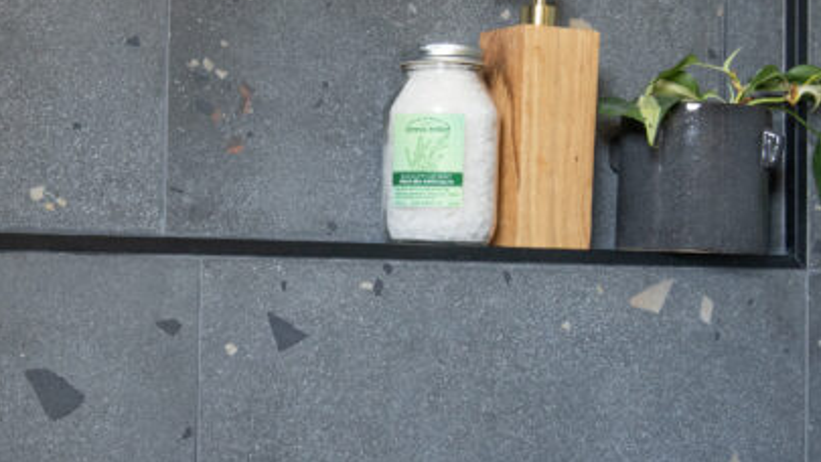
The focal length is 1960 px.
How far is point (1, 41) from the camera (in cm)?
130.1
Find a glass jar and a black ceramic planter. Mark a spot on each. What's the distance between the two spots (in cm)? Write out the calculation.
Glass jar: at (442, 148), depth ≈ 136.0 cm
Black ceramic planter: at (698, 181), depth ≈ 141.8 cm
Offset in the image plane ≈ 19.2 cm
Depth offset = 141.8 - 136.0 = 5.8 cm
Straight-line distance = √(offset in the image plane² + depth offset²) = √(19.2² + 5.8²) = 20.1 cm
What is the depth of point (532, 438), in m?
1.380
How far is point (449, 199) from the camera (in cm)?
136.3
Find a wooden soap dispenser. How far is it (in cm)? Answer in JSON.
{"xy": [544, 118], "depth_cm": 138.9}
